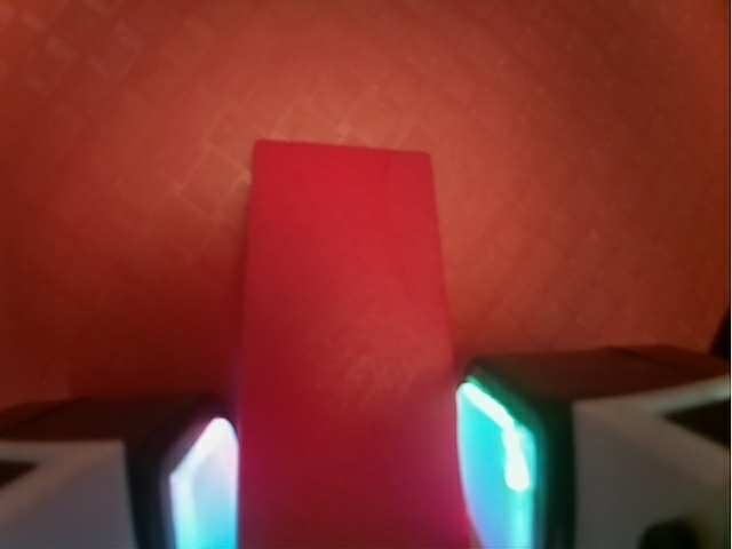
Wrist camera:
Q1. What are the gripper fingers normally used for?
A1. They are used to grasp and hold objects.

Q2. How far is the point near column 343, row 343 from me, looking through this camera (inches)?
A2. 2.1 inches

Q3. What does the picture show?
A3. A flat-sided red object sits between two gripper fingers with glowing bluish-green inner faces, against a reddish-orange surface with a woven-looking pattern.

Q4. What is the distance between the camera and the point at column 503, row 230 (inches)?
A4. 2.7 inches

Q5. How far would I have to move to get from the point near column 343, row 343 to the point at column 547, row 74 in a straight line (inches)?
A5. 2.5 inches

Q6. What is the distance between the point at column 454, row 193 and the point at column 549, row 49, measured point to point (inches)?
A6. 1.4 inches

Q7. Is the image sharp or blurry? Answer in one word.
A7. Blurry

